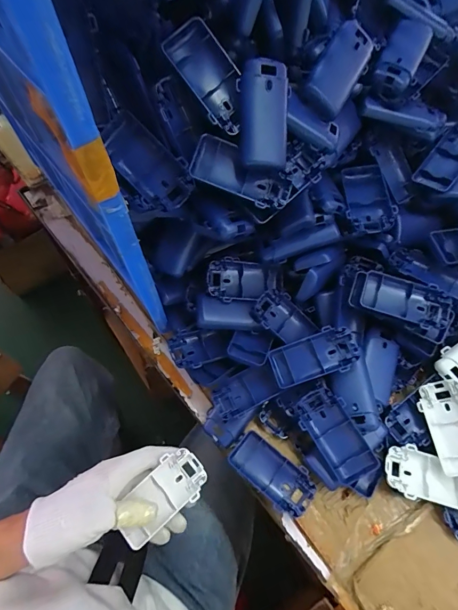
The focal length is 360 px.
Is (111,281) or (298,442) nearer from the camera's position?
(298,442)

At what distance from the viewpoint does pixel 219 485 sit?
540mm

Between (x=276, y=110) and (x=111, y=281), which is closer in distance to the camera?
(x=276, y=110)

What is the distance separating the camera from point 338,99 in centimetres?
35.7

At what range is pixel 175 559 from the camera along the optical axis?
1.542 feet

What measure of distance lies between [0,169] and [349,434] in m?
1.29

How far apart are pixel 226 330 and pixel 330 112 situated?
10.21 inches

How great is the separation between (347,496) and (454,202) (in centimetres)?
37.6

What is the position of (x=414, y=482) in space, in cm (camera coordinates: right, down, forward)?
(19.3, 18.6, 37.3)

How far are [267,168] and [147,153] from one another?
113mm

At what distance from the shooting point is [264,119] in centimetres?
33.1

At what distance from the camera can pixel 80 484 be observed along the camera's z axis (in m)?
0.33

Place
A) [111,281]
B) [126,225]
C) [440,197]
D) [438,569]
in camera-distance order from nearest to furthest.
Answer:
[126,225] → [438,569] → [440,197] → [111,281]

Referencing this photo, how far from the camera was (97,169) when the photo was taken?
0.25 metres

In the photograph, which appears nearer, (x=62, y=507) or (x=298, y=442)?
(x=62, y=507)

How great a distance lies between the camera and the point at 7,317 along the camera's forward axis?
4.242 feet

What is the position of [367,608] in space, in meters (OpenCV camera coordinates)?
(0.133, 0.292, 0.341)

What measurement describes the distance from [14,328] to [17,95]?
1.14 meters

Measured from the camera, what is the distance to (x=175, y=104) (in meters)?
0.33

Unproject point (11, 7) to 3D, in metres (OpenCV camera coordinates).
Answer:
(-0.151, -0.206, 0.250)

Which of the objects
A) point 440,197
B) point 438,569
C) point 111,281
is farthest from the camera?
point 111,281

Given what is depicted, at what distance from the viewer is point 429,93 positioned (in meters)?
0.46
